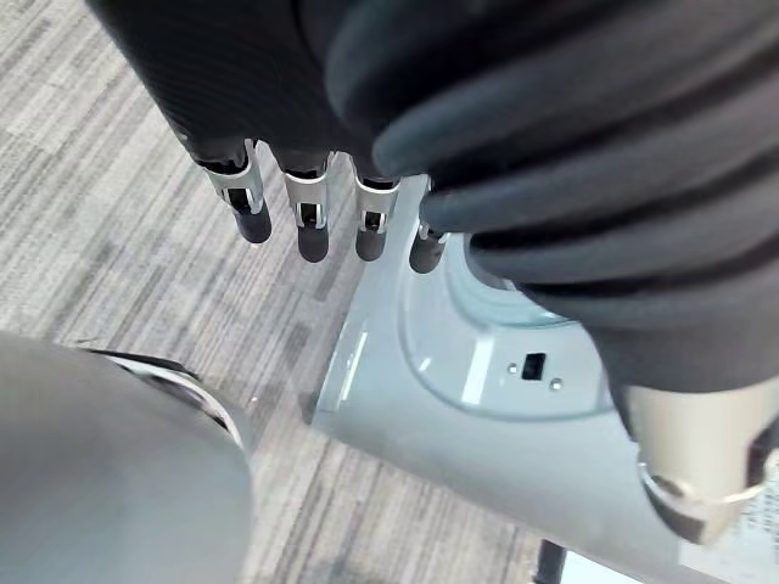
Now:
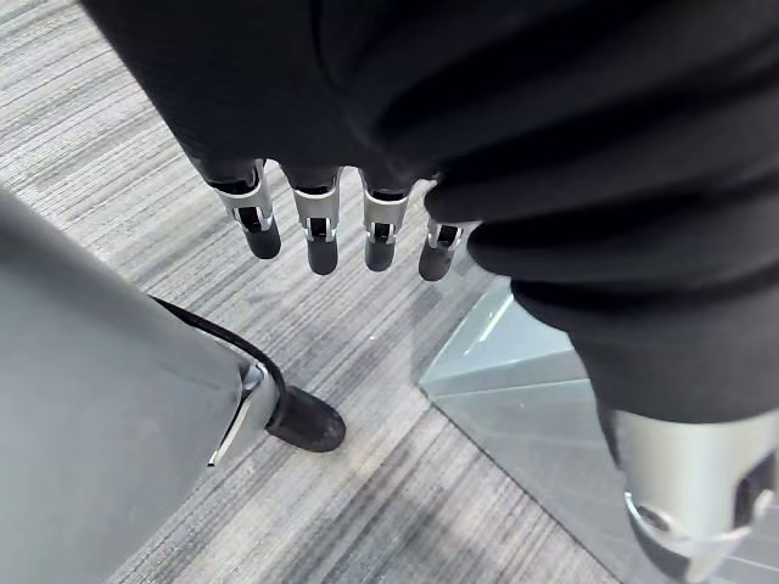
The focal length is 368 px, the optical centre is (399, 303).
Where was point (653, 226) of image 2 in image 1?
on the gripper
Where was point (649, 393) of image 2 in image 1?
on the gripper
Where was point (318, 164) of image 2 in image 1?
on the gripper
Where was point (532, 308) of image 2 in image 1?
on the gripper
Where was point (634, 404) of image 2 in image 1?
on the gripper
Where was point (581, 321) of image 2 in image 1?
on the gripper
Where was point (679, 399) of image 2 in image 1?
on the gripper
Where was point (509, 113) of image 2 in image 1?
on the gripper
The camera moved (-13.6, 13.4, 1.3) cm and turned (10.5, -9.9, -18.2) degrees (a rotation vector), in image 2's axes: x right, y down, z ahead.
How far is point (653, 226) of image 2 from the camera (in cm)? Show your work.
Match in image 1: it moves with the camera, so can't triangulate
Depth ≈ 4.8 cm
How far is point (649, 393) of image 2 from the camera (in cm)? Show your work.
Match in image 1: it moves with the camera, so can't triangulate
Depth ≈ 7.0 cm
